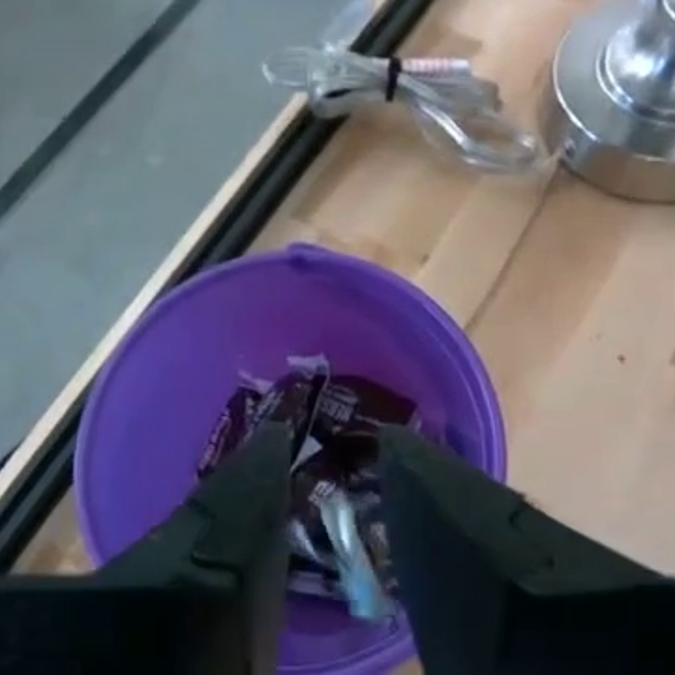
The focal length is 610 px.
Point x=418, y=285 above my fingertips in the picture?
yes
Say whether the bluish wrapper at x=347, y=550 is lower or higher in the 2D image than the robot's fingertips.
lower
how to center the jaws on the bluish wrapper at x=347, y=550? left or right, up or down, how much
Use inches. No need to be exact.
1 inch right; 4 inches down
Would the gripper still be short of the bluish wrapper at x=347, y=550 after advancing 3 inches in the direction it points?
yes
